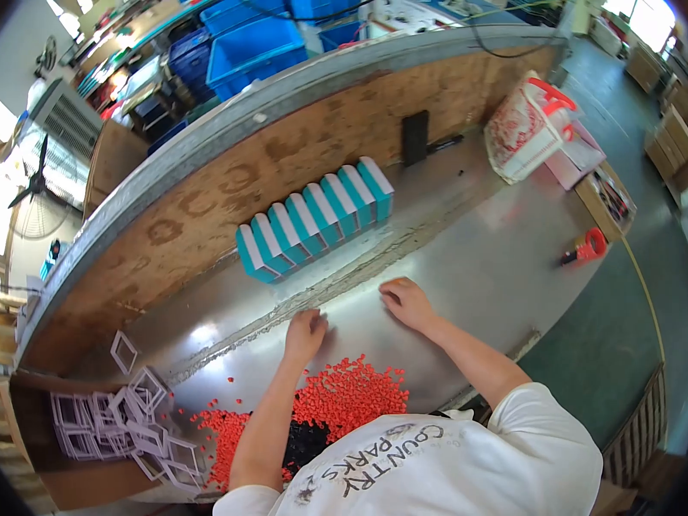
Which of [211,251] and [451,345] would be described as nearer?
[451,345]

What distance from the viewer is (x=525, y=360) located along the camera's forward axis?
3.440ft

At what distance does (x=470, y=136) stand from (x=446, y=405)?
0.733 metres

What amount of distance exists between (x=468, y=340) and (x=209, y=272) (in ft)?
2.143

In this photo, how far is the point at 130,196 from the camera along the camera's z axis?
1.046 feet

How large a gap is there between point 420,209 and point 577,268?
47.0 centimetres

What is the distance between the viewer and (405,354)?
0.778m

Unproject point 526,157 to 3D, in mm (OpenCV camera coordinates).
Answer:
(463, -250, 512)

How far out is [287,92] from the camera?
12.87 inches

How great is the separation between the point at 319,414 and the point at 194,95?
2.751 metres

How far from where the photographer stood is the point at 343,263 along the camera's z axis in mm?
619

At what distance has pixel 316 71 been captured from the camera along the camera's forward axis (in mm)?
337

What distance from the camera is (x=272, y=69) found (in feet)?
3.387

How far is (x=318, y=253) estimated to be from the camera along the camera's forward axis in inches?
25.02

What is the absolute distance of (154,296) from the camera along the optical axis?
60.2cm

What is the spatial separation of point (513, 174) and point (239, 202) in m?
0.705

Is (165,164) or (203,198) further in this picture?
(203,198)

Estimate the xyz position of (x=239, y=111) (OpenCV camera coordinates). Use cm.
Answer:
(-15.6, -21.8, 32.8)

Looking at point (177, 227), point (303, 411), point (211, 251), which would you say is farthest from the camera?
point (211, 251)

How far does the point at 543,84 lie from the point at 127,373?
4.798 ft

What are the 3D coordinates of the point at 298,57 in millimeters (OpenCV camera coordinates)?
(-232, -1015, 1038)

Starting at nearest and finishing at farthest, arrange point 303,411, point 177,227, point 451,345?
point 451,345 → point 177,227 → point 303,411
